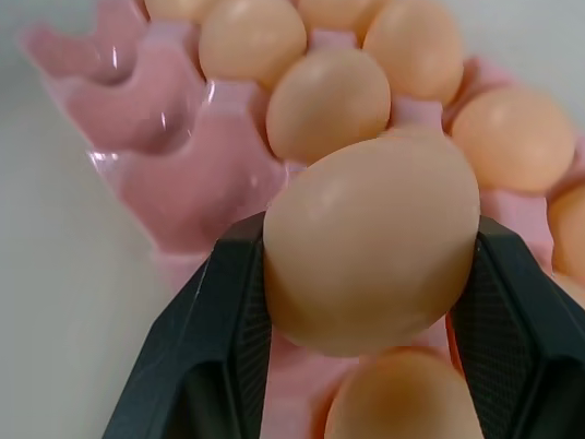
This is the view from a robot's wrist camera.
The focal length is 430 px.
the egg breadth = 38mm
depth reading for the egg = 72mm
